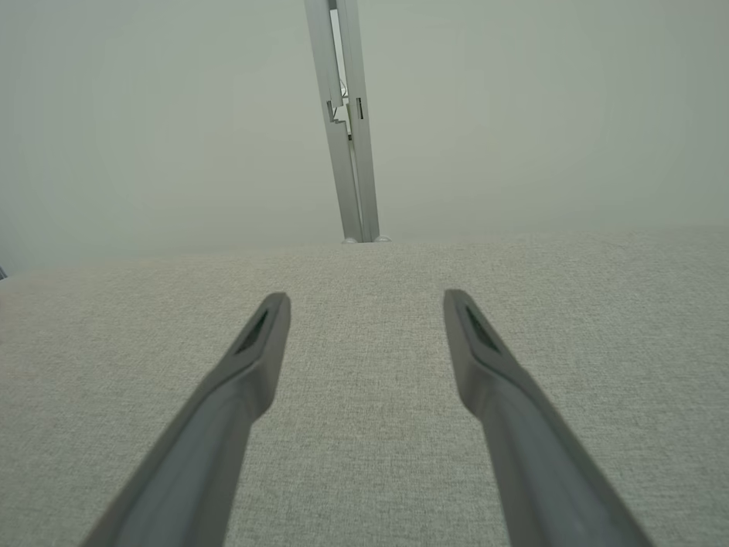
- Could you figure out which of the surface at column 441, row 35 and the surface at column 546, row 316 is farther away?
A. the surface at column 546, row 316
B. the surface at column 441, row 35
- B. the surface at column 441, row 35
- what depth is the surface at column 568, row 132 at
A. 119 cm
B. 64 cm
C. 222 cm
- B. 64 cm
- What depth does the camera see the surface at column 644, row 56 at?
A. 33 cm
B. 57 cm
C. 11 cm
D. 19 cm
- B. 57 cm
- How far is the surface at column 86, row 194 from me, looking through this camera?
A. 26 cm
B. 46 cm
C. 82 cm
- C. 82 cm
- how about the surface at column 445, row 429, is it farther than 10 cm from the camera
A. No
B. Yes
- B. Yes
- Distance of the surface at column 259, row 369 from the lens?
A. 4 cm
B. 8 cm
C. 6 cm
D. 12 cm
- B. 8 cm
